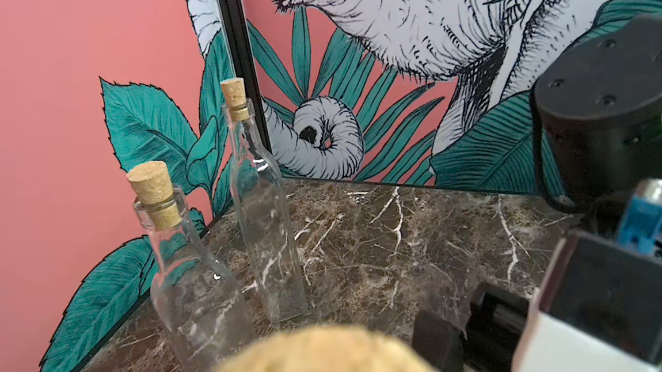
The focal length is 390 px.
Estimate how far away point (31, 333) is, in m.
0.452
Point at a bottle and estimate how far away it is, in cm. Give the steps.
Pixel: (257, 190)
Endpoints: (232, 78), (287, 319)
Apparent size = sqrt((287 - 232)**2 + (319 - 78)**2) = 247 px
Actual size ~ 26.9 cm
Distance = focal length * actual size / apparent size = 390 * 26.9 / 247 = 42.5 cm
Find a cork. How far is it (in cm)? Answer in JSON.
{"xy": [149, 178], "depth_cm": 22.6}
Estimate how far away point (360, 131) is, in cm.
77.4
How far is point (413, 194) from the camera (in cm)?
69.4
